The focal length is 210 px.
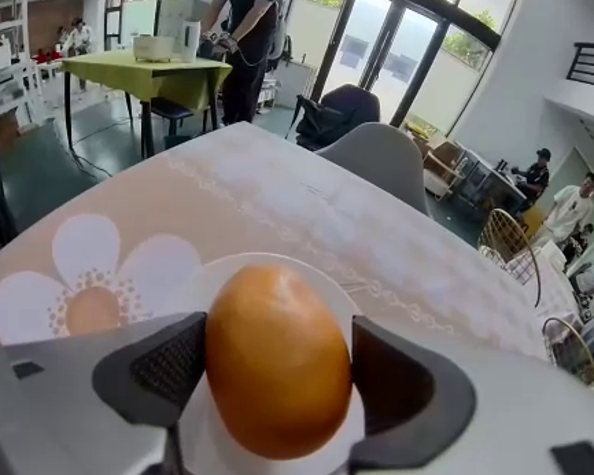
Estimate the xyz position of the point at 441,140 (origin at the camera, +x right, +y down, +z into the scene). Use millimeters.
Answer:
(2247, -1430, 2640)

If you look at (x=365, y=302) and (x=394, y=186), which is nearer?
(x=365, y=302)

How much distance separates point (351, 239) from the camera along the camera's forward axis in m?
0.233

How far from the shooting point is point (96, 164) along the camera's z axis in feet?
3.491

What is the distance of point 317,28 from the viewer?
2527 mm

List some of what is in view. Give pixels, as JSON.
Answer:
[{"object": "food", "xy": [277, 357]}, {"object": "plate", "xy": [205, 445]}]

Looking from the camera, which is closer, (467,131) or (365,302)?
(365,302)

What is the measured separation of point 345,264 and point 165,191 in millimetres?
205

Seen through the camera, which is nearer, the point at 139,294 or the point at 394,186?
the point at 139,294

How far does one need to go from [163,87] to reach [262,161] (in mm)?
1367

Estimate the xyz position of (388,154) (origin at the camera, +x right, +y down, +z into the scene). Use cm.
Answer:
(33.6, -29.3, 67.9)

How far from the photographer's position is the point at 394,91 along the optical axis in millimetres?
2954

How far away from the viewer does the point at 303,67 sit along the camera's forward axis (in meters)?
2.667

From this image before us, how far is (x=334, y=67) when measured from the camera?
296.8 cm

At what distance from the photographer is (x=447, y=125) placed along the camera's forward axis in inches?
118.95

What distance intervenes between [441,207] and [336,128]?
2212 millimetres

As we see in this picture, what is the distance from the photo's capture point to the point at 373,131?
0.665 meters

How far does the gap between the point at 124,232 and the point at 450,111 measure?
455.8cm
